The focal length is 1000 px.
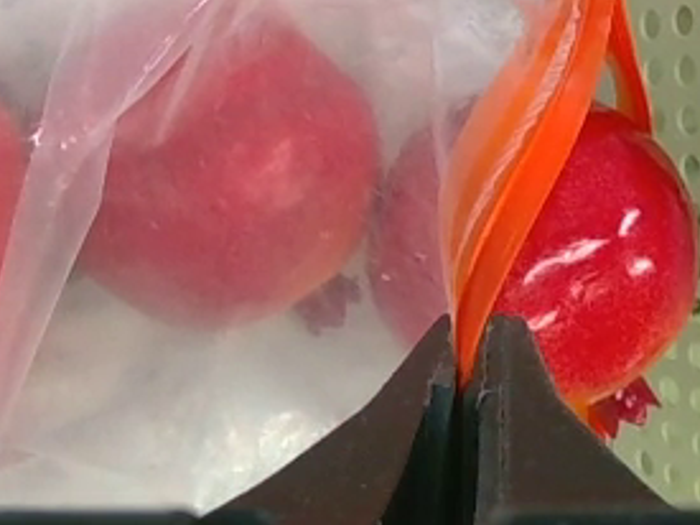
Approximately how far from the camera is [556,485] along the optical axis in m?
0.083

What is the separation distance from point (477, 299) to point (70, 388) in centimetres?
14.2

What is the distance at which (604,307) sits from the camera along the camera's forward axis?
8.33 inches

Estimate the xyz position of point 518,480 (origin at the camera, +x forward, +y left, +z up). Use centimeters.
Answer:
(8.5, -1.4, -1.8)

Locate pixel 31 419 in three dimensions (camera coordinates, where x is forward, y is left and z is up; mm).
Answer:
(247, 72, -36)

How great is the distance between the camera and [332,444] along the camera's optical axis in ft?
0.315

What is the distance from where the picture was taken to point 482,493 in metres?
0.082

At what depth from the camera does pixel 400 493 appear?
0.274 ft

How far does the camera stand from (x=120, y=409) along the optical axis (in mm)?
257

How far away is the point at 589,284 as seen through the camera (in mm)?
209

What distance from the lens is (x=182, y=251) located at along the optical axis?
8.97 inches

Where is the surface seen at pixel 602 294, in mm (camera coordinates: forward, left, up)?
(210, -54, -7)

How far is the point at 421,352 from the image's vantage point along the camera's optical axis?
0.125 metres
